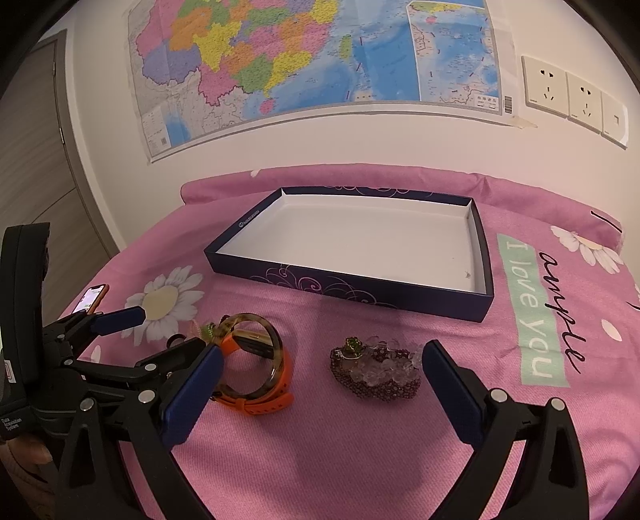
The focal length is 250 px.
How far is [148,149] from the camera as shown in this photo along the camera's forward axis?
564mm

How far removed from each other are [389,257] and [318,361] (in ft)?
0.45

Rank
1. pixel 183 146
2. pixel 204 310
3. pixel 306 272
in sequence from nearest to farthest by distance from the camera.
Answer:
pixel 306 272
pixel 204 310
pixel 183 146

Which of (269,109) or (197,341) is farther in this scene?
(269,109)

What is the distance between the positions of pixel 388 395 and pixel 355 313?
80mm

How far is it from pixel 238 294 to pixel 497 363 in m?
0.24

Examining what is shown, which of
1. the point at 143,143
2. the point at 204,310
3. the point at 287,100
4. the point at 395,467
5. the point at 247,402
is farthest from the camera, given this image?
the point at 143,143

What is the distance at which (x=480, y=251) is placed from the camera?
214 millimetres

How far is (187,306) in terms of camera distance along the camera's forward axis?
0.796 ft

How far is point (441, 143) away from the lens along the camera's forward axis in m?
0.32

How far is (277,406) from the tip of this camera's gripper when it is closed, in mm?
55

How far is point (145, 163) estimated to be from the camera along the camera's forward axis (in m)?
0.61

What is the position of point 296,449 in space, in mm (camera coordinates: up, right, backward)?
(-107, -16, -125)

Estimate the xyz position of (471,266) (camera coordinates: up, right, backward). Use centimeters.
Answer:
(1.1, 15.5, -22.0)

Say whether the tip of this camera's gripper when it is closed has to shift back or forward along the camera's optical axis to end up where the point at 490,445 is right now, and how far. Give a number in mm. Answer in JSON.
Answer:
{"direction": "back", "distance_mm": 87}

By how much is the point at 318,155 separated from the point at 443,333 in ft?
1.24

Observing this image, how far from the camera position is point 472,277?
209 mm

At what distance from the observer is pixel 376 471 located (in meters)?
0.11

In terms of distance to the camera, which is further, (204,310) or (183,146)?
(183,146)

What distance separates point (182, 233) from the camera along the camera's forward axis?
0.39 m

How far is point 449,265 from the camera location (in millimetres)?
227

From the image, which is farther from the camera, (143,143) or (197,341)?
(143,143)

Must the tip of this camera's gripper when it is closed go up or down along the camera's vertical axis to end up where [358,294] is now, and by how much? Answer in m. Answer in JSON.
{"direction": "up", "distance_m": 0.022}

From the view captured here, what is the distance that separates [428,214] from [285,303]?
8.80 inches

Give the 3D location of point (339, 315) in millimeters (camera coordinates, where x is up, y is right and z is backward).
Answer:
(-33, 15, -205)

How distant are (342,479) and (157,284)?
0.32m

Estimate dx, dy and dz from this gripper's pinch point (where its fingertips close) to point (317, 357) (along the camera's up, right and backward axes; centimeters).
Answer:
(-2.4, -0.4, -4.7)
